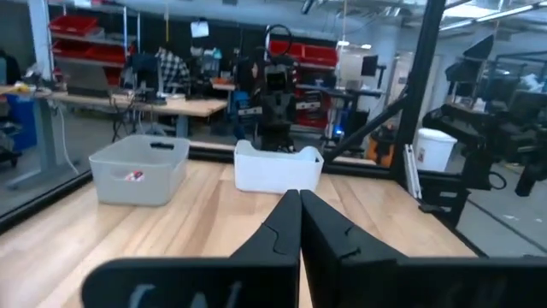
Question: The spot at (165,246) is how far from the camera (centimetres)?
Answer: 40.2 cm

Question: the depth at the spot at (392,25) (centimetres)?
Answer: 425.5 cm

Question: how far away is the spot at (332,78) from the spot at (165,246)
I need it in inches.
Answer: 172.6 in

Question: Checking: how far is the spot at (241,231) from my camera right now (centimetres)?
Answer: 45.9 cm

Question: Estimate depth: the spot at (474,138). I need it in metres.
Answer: 0.742 m

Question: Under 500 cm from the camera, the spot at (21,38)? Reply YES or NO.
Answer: YES

